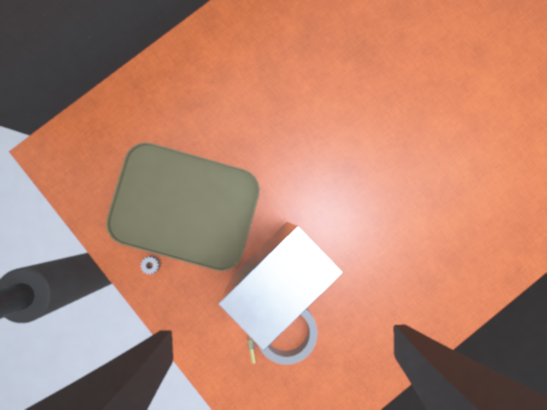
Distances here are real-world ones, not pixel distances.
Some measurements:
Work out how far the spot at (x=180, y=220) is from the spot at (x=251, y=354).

10.0 inches

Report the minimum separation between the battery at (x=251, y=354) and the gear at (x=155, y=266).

7.3 inches

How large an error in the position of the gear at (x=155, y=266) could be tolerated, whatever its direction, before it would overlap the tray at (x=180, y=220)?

0.2 inches

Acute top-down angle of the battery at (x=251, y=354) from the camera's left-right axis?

80°

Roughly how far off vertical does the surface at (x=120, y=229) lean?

90°

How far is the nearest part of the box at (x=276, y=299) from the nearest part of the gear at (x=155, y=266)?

4.8 inches

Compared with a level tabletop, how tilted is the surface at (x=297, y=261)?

0°

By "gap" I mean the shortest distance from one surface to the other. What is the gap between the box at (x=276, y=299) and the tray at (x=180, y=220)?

0.3 inches

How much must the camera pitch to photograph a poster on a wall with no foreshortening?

88°

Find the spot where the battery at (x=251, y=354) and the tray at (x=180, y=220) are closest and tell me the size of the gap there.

4.6 inches

